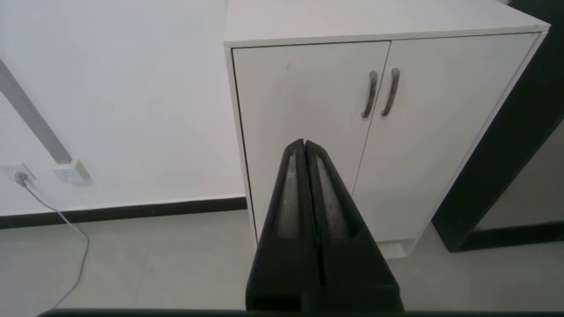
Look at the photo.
Query: Is the separation between the white cabinet @ (352, 114) and the camera under 40 cm? Reply YES or NO.
Result: NO
Query: i need the depth for the surface at (217, 202)
Result: ~114.2 cm
Query: is the camera less than 30 cm away from the handles @ (392, 93)
Reply YES or NO.
Result: NO
Query: So how far away from us is the surface at (104, 226) in this picture?
Result: ~113.7 cm
Query: Quick one: depth of the surface at (372, 77)?
Result: ~49.7 cm
Query: which of the surface at (356, 81) and the surface at (159, 118) does the camera see from farther away
Result: The surface at (159, 118)
Query: How much is the distance from the handles @ (392, 93) to the white cabinet @ (352, 114)?
Result: ~7.9 cm
Query: Quick one: depth of the surface at (397, 67)?
Result: ~49.4 cm
